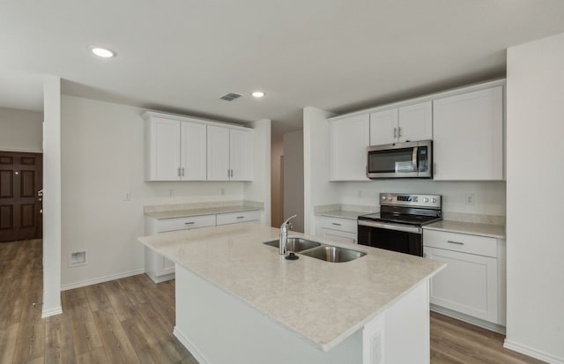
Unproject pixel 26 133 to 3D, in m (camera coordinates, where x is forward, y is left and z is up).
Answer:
(4.87, 4.55, 0.87)

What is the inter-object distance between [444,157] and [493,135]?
0.45 metres

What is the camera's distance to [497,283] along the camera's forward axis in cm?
231

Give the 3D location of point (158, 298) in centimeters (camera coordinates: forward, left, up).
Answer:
(302, 137, -129)

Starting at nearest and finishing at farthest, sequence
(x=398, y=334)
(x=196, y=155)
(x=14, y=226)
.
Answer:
(x=398, y=334)
(x=196, y=155)
(x=14, y=226)

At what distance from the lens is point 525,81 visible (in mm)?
2086

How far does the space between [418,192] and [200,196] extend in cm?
322

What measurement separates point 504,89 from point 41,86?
186 inches

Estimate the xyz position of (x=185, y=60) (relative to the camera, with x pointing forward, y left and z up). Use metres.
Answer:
(2.34, 0.83, 1.04)

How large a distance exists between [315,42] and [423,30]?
0.74 m

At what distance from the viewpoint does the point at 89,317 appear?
2602 millimetres

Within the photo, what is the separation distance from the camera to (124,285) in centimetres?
341

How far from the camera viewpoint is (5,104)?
151 inches

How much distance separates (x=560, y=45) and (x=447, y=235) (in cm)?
168

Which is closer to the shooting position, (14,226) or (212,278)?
(212,278)

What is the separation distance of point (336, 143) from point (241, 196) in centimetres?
207

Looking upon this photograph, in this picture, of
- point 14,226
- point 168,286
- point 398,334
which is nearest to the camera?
point 398,334

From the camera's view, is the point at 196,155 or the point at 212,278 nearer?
the point at 212,278

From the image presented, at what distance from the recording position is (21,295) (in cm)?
304

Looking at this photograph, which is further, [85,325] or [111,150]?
[111,150]

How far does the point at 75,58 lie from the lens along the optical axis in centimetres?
229

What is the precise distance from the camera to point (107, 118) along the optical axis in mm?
3596

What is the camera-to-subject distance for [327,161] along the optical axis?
3.99m
